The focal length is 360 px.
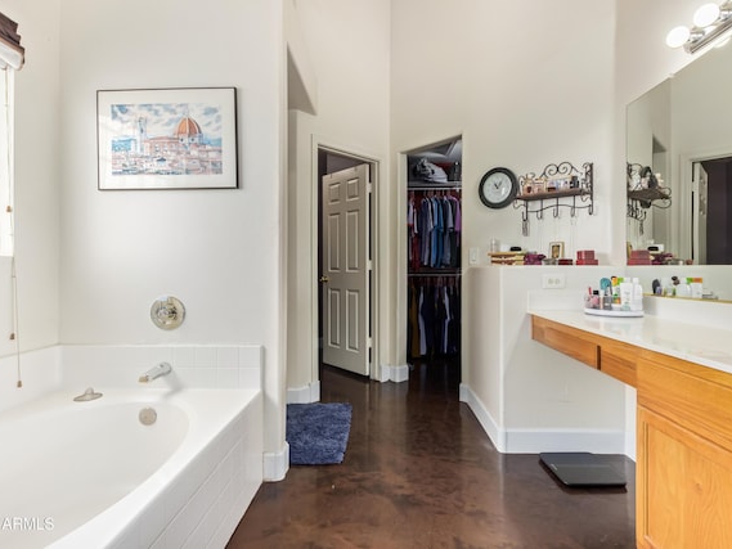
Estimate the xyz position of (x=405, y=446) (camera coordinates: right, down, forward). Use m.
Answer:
(0.24, 1.02, 2.10)

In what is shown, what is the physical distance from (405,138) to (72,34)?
2.29 metres

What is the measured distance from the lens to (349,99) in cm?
310

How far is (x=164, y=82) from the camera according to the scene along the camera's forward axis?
1795 mm

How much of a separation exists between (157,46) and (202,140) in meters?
0.53

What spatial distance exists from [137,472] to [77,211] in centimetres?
127

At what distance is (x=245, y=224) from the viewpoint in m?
1.79

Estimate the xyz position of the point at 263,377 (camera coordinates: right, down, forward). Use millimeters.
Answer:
(-508, 511, 1776)

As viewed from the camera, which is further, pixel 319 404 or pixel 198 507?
pixel 319 404

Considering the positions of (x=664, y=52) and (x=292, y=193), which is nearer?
(x=664, y=52)

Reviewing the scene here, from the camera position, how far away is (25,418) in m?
1.42

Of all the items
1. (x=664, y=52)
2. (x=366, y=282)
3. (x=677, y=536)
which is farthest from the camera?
(x=366, y=282)

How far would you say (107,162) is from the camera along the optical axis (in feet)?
5.87

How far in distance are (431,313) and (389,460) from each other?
7.02 feet

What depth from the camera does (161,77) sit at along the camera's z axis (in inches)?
70.8

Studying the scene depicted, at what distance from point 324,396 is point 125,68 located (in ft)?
8.23

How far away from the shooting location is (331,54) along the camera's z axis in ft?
9.85

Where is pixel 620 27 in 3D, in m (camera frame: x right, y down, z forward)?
(1.53, -1.48, 2.11)

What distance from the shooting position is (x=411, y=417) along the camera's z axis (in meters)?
2.52

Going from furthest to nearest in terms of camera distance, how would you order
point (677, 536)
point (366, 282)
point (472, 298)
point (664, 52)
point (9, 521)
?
point (366, 282), point (472, 298), point (664, 52), point (9, 521), point (677, 536)

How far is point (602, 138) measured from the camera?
2178 mm

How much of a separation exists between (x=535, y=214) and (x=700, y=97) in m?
1.00

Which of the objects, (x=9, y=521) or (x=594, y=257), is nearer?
(x=9, y=521)
